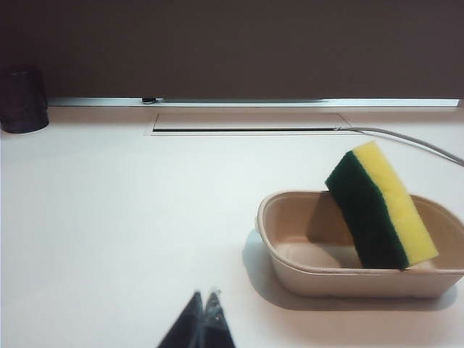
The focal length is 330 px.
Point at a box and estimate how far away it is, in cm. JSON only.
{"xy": [289, 251], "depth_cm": 33.0}
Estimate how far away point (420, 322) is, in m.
0.264
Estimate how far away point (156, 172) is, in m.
0.461
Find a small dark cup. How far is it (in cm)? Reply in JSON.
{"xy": [22, 99], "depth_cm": 54.7}
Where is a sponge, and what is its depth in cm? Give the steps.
Position in the image: (367, 211)
Endpoints: (347, 151), (405, 269)
Size in the image = √((405 − 347)² + (269 − 151)²) = 131 px
True size ≈ 10.3 cm
Distance = focal length × true size / size in the image = 330 × 10.3 / 131 = 25.9 cm
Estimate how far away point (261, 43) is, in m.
0.627
